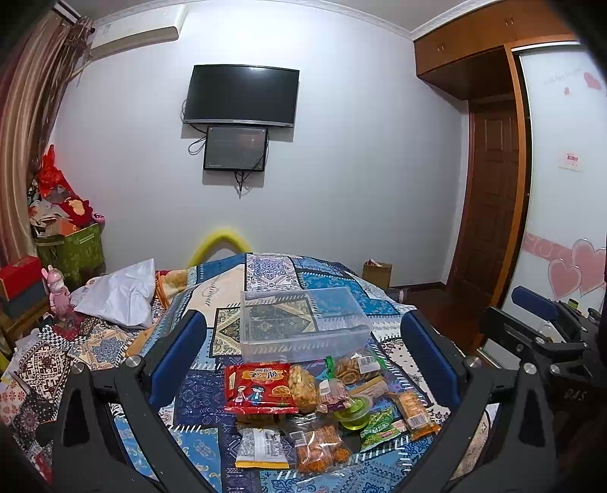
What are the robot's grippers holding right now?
nothing

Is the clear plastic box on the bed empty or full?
The clear plastic box is empty.

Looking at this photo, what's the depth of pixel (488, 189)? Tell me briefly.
Roughly 1.56 m.

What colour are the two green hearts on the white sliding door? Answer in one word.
Pink

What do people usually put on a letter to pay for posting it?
a postage stamp

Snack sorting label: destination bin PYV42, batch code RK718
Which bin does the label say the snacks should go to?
bin PYV42

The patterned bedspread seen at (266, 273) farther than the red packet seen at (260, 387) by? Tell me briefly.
Just about 0.46 m.

